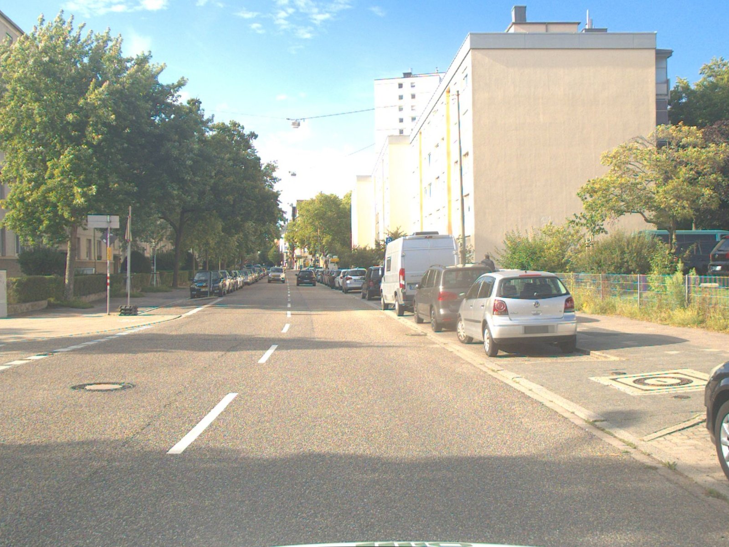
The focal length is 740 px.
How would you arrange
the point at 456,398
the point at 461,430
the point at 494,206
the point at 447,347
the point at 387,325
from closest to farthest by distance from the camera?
the point at 461,430
the point at 456,398
the point at 447,347
the point at 387,325
the point at 494,206

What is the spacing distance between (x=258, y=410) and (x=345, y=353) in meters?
5.58

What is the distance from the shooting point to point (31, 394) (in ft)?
29.4

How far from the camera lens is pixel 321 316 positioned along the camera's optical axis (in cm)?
2402

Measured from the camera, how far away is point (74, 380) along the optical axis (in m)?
10.0

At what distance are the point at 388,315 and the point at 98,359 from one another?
1337 centimetres

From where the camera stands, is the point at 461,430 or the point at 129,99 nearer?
the point at 461,430

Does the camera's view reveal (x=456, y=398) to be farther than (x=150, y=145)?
No

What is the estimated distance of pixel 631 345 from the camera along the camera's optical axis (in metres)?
13.1

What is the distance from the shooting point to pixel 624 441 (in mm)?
6659

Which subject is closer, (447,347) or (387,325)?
(447,347)

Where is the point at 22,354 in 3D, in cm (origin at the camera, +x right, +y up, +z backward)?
(-609, -137, -1319)

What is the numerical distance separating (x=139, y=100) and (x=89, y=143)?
2606mm

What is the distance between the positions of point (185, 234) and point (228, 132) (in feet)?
54.9

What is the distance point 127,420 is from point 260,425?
4.43 ft

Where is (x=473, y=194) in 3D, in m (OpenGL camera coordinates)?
(7.22, 5.01, -48.81)

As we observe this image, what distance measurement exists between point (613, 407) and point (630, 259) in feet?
57.4

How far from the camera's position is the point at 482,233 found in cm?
4851

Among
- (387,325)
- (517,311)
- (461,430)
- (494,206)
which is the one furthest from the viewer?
(494,206)

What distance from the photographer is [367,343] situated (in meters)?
15.6

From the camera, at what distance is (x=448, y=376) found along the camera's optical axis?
1080 cm

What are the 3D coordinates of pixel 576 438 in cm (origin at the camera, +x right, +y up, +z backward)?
(198, -147, -686)

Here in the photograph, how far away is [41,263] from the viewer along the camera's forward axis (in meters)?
37.6
